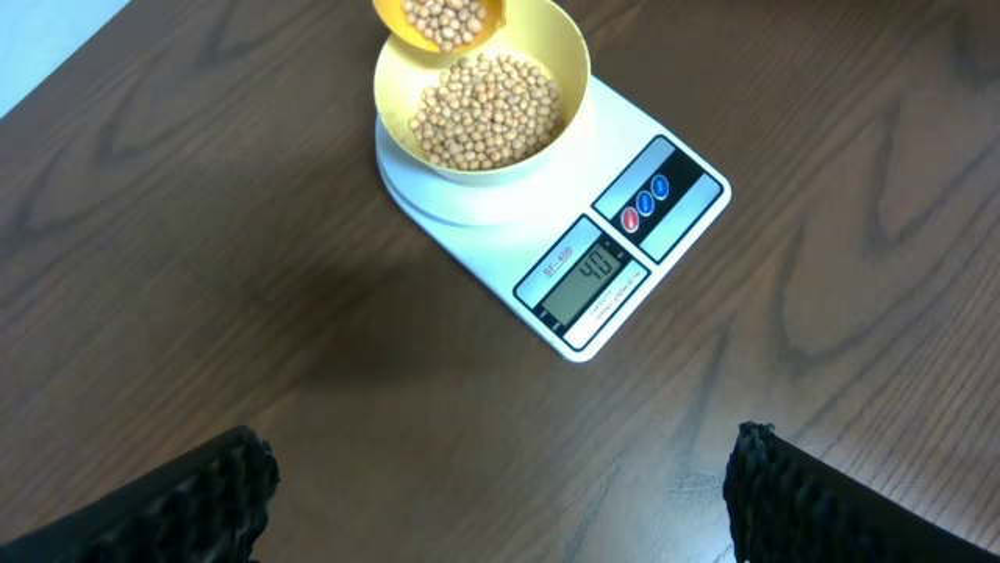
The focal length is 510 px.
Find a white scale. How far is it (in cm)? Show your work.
Pixel: (571, 236)
Opposite edges: (464, 263), (614, 93)
Size in the image = sqrt((614 - 464)**2 + (263 - 93)**2) = 227 px
Real size ~ 15.0 cm
Depth = focal length * real size / size in the image = 510 * 15.0 / 227 = 33.7 cm
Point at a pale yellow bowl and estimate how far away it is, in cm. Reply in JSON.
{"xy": [539, 36], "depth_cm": 30.5}
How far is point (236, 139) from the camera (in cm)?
38.0
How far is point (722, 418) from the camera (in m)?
0.298
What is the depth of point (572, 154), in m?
0.308
